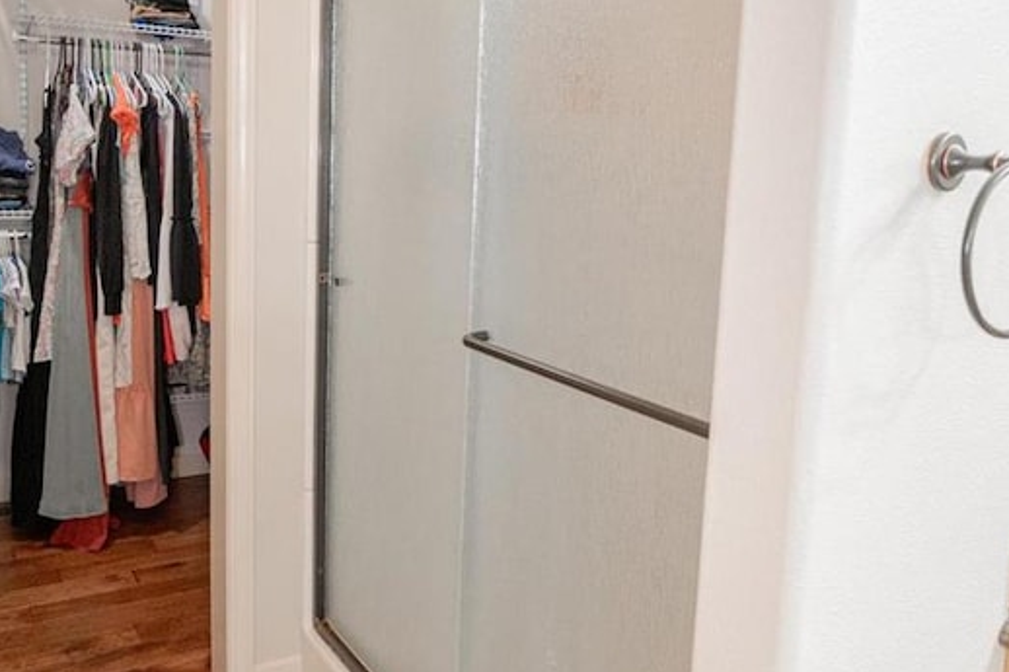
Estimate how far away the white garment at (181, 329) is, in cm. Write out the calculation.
Endpoints: (175, 302), (183, 362)
Real size: about 20.9 cm
Size in the image = sqrt((183 - 175)^2 + (362 - 302)^2) = 61 px
Focal length: about 960 px
Distance from the camera = focal length * real size / size in the image = 960 * 20.9 / 61 = 328.9 cm
